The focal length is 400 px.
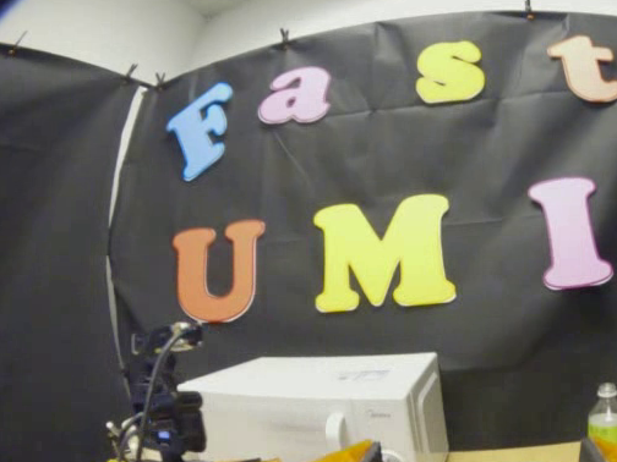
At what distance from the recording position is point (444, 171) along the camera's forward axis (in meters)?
0.932

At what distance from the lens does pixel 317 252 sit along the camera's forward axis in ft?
3.307

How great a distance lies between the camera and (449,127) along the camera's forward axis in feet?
3.097

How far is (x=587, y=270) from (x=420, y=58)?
0.833 meters

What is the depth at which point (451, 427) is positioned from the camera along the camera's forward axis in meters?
0.751

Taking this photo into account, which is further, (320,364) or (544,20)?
(544,20)

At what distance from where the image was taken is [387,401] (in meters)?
0.459

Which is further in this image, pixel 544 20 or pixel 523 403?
pixel 544 20

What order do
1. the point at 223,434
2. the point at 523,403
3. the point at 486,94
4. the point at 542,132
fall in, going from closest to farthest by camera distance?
the point at 223,434 < the point at 523,403 < the point at 542,132 < the point at 486,94

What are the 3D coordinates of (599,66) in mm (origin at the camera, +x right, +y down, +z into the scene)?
(734, -587, 803)

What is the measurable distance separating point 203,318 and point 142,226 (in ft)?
1.440

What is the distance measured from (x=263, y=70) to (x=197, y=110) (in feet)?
0.870

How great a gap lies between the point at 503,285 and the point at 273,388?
0.562 metres

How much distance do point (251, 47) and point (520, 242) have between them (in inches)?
49.71

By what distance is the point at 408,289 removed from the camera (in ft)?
2.920

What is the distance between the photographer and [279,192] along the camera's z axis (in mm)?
1081

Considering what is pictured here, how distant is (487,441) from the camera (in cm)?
70.5

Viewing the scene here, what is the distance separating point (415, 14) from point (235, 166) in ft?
2.638

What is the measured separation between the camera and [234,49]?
4.689 feet

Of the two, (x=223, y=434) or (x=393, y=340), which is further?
(x=393, y=340)

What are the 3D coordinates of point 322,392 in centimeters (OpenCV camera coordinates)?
(0.7, 25.7, 52.1)

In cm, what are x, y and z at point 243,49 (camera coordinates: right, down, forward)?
(-33.1, -79.8, 139.4)

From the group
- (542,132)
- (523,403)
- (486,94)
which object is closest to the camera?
(523,403)
